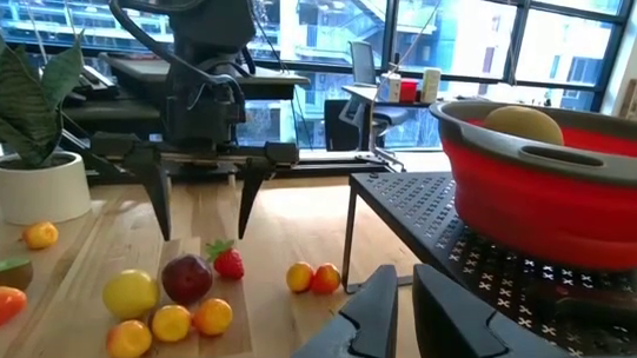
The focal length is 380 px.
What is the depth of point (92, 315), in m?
0.352
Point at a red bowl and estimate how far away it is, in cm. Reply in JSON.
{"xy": [584, 204], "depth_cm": 18.5}
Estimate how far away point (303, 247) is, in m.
0.507
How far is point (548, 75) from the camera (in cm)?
391.5
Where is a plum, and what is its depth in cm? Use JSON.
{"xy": [186, 271], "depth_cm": 36.9}
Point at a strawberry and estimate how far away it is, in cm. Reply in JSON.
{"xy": [226, 259], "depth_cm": 42.4}
